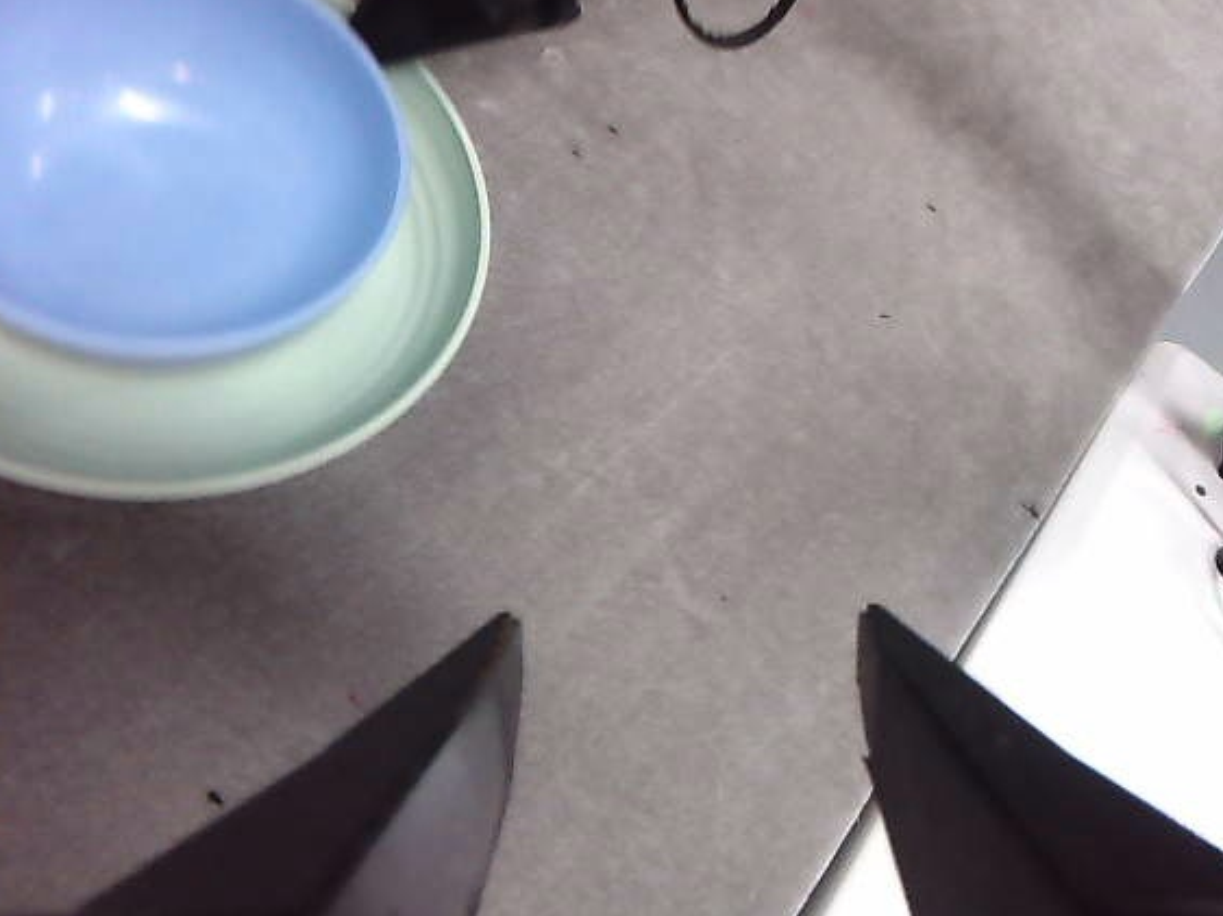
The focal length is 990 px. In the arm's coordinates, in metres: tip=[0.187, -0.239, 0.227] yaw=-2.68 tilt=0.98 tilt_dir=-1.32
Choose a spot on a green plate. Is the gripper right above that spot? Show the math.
Green plate: at (75, 423)
Spot straight below the gripper: (486, 883)
Gap right in the picture: about -0.133 m
Gap up in the picture: about 0.109 m
Picture right, in the arm's axes = (cos(yaw), sin(yaw)) = (cos(-2.68), sin(-2.68)) = (-0.895, -0.445)
Picture up, in the arm's axes = (-sin(yaw), cos(yaw)) = (0.445, -0.895)
Move = gap right * picture right + gap up * picture up = -0.133 * (-0.895, -0.445) + 0.109 * (0.445, -0.895) = (0.168, -0.038) m
New position = tip + move = (0.187, -0.239) + (0.168, -0.038) = (0.355, -0.277) m
Length of the move = sqrt(0.168^2 + (-0.038)^2) = 0.172 m
Lined up (within 0.02 m)? 0.172 >= 0.02, so no
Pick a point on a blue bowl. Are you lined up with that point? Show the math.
Blue bowl: at (194, 159)
Spot straight below the gripper: (486, 883)
Gap right in the picture: about -0.124 m
Gap up in the picture: about 0.204 m
Picture right, in the arm's axes = (cos(yaw), sin(yaw)) = (cos(-2.68), sin(-2.68)) = (-0.895, -0.445)
Picture up, in the arm's axes = (-sin(yaw), cos(yaw)) = (0.445, -0.895)
Move = gap right * picture right + gap up * picture up = -0.124 * (-0.895, -0.445) + 0.204 * (0.445, -0.895) = (0.202, -0.127) m
New position = tip + move = (0.187, -0.239) + (0.202, -0.127) = (0.389, -0.366) m
Length of the move = sqrt(0.202^2 + (-0.127)^2) = 0.239 m
Lined up (within 0.02 m)? 0.239 >= 0.02, so no
